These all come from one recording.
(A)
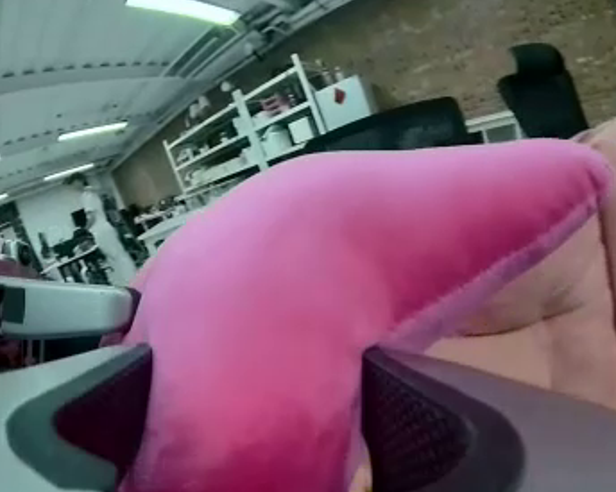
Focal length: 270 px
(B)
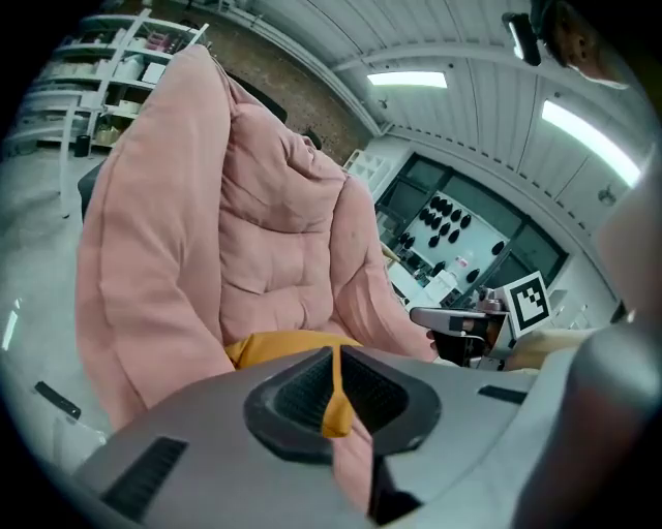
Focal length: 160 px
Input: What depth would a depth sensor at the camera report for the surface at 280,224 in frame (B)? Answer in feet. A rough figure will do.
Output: 1 foot
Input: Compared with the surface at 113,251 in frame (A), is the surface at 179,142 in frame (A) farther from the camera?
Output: Yes
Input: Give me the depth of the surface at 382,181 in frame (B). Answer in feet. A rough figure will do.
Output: 10 feet
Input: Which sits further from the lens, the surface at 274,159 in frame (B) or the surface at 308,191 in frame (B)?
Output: The surface at 308,191 in frame (B)
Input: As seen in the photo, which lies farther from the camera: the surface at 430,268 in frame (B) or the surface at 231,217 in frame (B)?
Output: The surface at 430,268 in frame (B)
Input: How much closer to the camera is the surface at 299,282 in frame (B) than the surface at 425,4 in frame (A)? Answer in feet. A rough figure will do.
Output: 6 feet
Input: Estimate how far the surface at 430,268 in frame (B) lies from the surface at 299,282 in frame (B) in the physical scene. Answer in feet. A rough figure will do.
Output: 9 feet
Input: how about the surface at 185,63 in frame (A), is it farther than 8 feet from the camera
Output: Yes
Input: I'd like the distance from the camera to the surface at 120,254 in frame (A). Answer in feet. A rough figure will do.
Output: 9 feet
